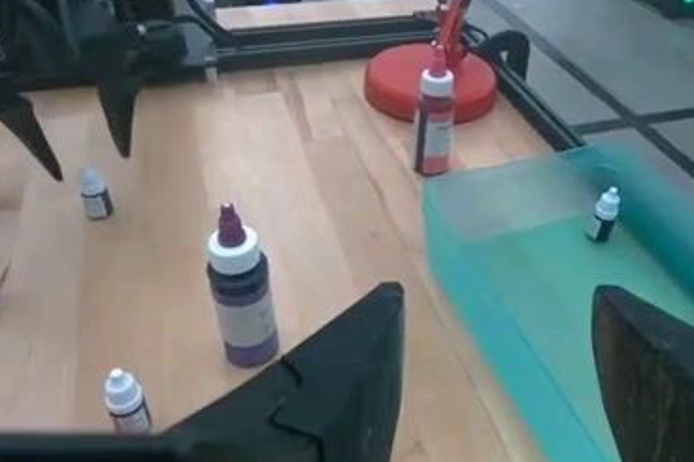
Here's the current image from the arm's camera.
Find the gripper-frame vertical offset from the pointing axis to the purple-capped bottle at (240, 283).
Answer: 10.2 centimetres down
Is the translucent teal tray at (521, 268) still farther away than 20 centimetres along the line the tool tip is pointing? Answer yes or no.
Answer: Yes
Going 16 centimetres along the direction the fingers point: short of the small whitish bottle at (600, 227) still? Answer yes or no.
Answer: Yes
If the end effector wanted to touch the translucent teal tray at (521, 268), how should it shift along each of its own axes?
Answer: 5.3 centimetres to the right; 15.1 centimetres down; 34.5 centimetres forward
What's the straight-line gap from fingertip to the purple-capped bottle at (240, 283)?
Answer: roughly 27.1 centimetres
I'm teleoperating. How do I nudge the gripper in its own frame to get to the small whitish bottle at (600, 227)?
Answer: 12.1 centimetres to the right; 12.9 centimetres down; 37.7 centimetres forward
